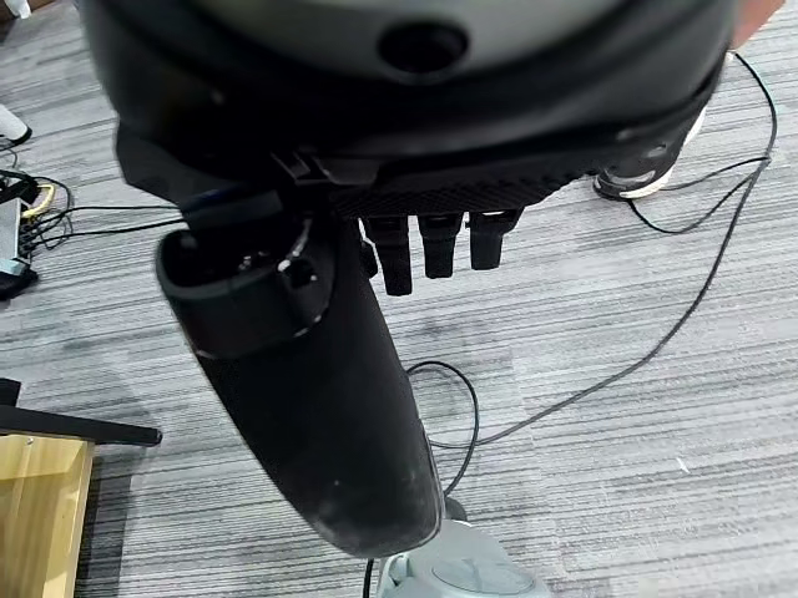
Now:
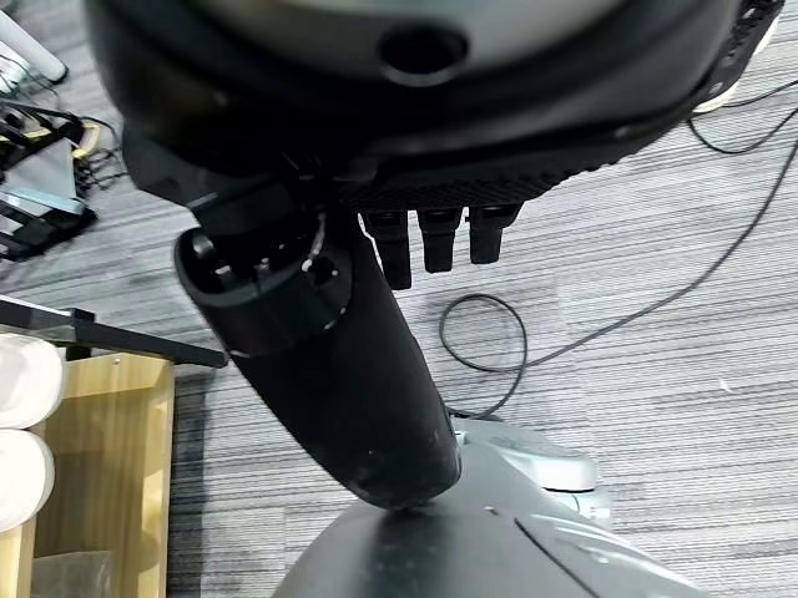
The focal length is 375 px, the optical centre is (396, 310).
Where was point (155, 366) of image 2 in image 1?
[70, 450]
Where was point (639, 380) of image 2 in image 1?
[598, 460]
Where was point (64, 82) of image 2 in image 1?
[24, 143]
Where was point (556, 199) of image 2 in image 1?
[509, 272]
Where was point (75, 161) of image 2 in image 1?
[23, 220]
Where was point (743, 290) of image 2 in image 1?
[693, 366]
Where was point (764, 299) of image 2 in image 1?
[714, 375]
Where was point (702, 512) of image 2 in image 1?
out of view
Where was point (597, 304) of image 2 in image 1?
[552, 378]
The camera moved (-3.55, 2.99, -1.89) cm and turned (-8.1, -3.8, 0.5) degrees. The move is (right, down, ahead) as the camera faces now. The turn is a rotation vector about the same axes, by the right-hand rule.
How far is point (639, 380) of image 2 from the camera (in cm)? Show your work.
Same point in image 1: (598, 460)
Lens distortion: small
With the camera's turn undone = (598, 460) rotated by (8.1, 3.8, -0.5) degrees = (622, 404)
Shift in y = 404 − 380 = 24 px
Pixels from centre = 404 − 310 = 94 px
Depth = (focal length × move down − pixels from centre × move ahead) / shift = (375 × 2.99 − 94 × (-1.89)) / 24 = (1121.25 − (-177.66)) / 24 = 1298.91 / 24 = 54.1 cm
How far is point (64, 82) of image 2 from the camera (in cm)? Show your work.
Same point in image 1: (24, 143)
Lens distortion: small
With the camera's turn undone = (24, 143) rotated by (8.1, 3.8, -0.5) degrees = (44, 91)
Shift in x = 44 − 64 = -20 px
Pixels from centre = 44 − 396 = -352 px
Depth = (focal length × move right − pixels from centre × move ahead) / shift = (375 × (-3.55) − (-352) × (-1.89)) / (-20) = (-1331.25 − 665.28) / (-20) = -1996.53 / (-20) = 99.8 cm
